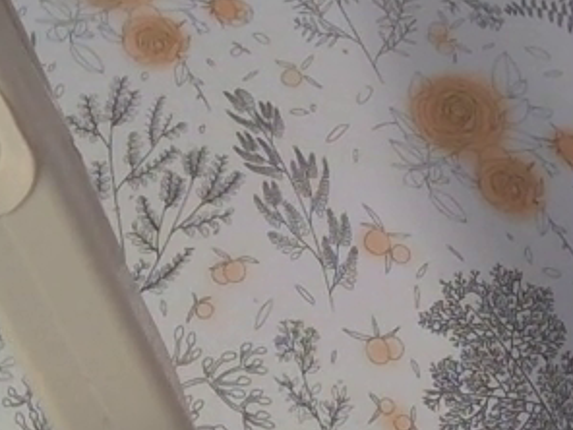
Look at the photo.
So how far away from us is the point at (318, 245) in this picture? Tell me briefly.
I'd estimate 346 millimeters.
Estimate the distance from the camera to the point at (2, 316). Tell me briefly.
The depth is 78 millimeters.
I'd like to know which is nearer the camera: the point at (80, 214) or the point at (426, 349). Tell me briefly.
That's the point at (80, 214).
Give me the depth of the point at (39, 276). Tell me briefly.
The depth is 79 millimeters.
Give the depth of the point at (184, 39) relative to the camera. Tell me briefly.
Roughly 389 millimeters.
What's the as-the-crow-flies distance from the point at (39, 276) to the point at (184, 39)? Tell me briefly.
About 322 millimeters, straight-line.
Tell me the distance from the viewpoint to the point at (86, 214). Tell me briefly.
The camera is 82 millimeters from the point at (86, 214).
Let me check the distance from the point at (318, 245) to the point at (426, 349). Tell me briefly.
That's roughly 62 millimeters.
